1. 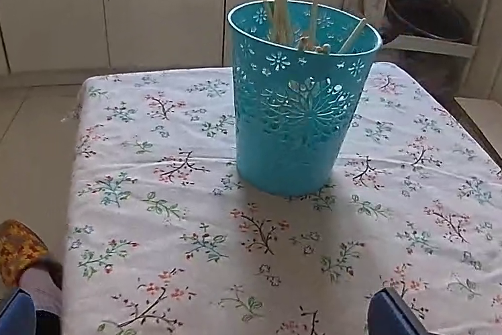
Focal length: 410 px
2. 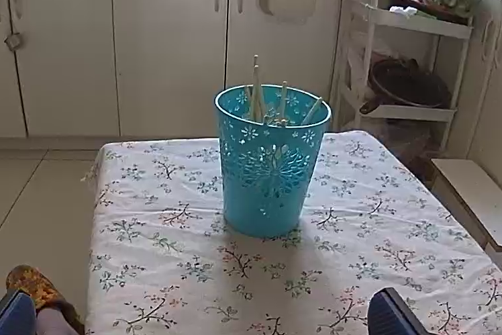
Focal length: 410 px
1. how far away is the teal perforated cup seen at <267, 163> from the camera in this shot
0.446 meters
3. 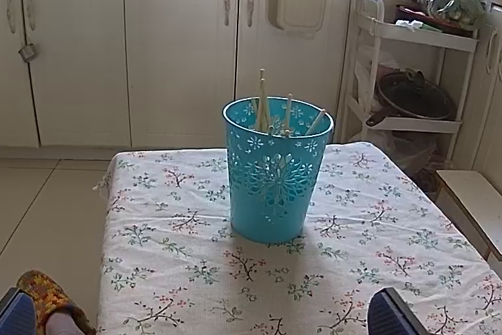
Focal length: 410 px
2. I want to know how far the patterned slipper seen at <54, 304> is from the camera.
0.842 meters
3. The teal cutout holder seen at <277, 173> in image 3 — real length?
0.193 meters
